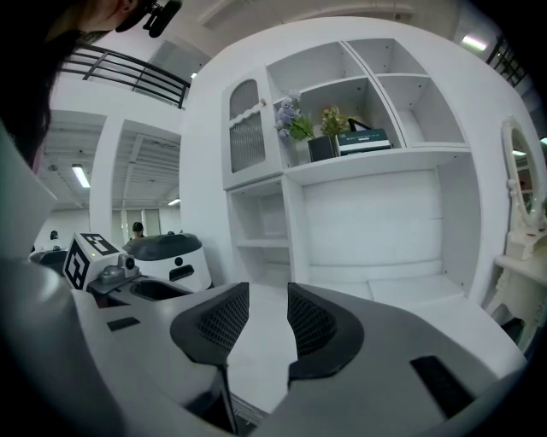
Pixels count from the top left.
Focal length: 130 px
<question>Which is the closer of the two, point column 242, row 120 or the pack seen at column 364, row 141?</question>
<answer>That's the pack seen at column 364, row 141.</answer>
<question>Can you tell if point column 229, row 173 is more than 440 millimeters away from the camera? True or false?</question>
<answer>True.</answer>
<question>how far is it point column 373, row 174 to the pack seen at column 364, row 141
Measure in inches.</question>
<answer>Roughly 10.2 inches in a straight line.</answer>
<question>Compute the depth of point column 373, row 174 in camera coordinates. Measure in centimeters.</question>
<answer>Close to 48.5 centimeters.</answer>
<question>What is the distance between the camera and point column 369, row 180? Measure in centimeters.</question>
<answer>The camera is 50.0 centimeters from point column 369, row 180.</answer>
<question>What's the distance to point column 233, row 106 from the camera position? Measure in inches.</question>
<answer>Close to 21.0 inches.</answer>
